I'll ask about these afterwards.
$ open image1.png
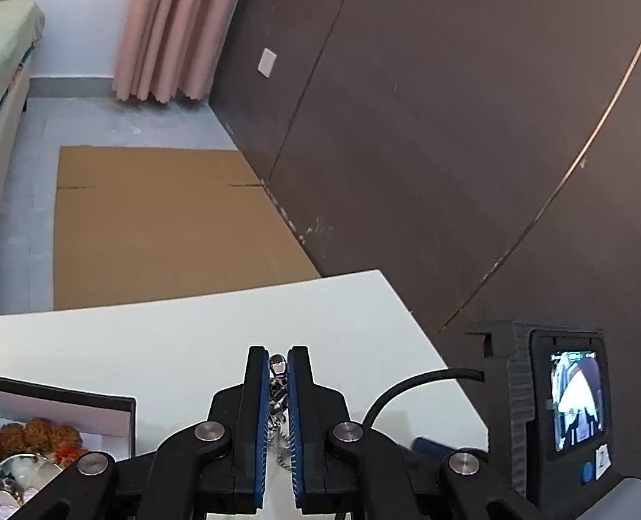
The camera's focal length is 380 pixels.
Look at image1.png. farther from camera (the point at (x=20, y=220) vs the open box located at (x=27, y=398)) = the point at (x=20, y=220)
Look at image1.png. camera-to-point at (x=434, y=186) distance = 72.8cm
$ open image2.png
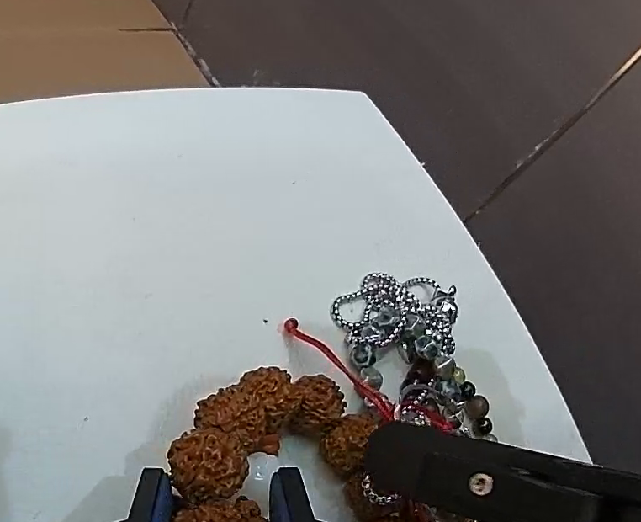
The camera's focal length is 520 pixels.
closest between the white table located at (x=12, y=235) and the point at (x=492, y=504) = the point at (x=492, y=504)
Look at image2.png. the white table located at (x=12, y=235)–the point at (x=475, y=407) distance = 18.2cm
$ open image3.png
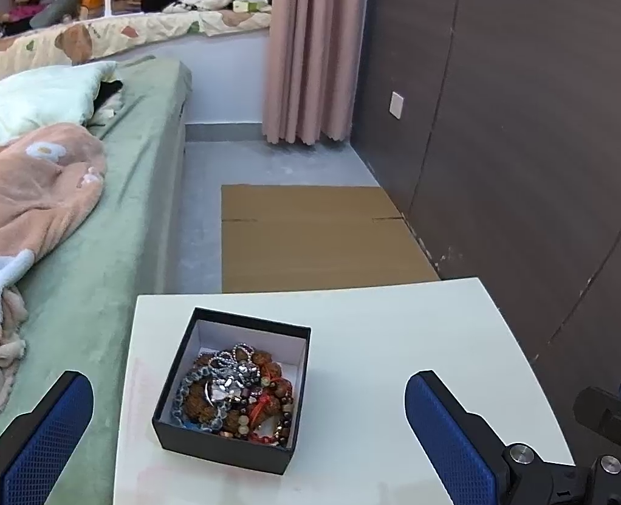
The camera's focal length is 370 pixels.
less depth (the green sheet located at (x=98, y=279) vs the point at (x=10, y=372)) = the point at (x=10, y=372)
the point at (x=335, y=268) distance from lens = 113.7cm
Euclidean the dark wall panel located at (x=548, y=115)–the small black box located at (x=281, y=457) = 83.4cm
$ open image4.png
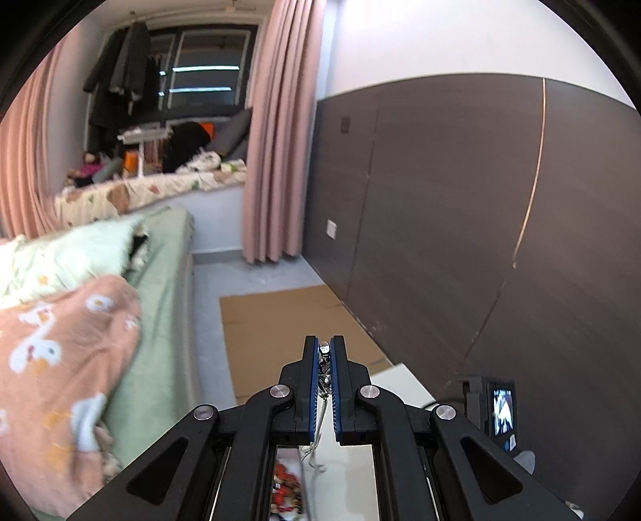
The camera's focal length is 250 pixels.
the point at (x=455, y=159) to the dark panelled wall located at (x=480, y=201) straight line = 16.4cm
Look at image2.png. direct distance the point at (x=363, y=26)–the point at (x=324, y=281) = 62.8cm
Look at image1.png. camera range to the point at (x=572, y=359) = 13.6cm
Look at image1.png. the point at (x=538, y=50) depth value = 50.2cm
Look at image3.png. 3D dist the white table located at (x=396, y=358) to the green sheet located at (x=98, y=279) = 35.3cm
